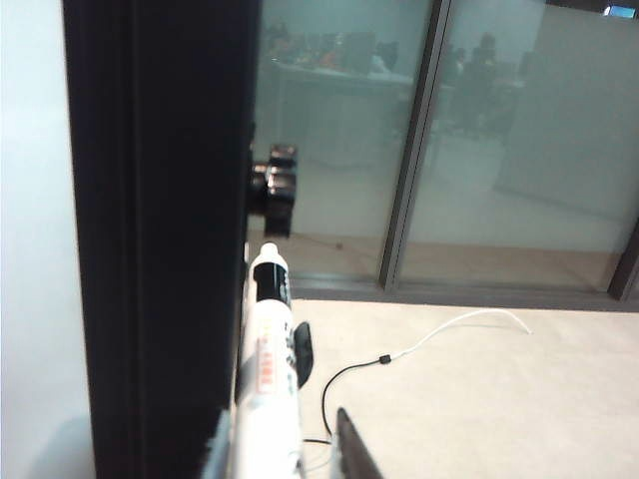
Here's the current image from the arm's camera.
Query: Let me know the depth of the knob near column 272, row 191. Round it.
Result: Approx. 10cm
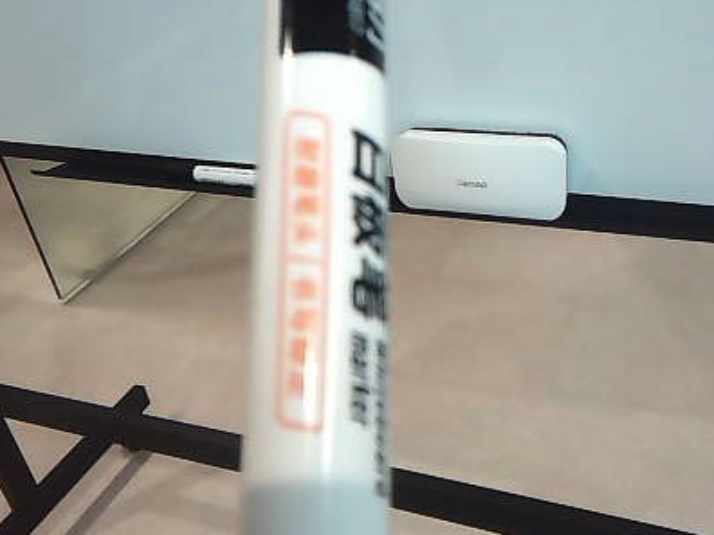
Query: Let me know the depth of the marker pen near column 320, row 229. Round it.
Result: Approx. 9cm
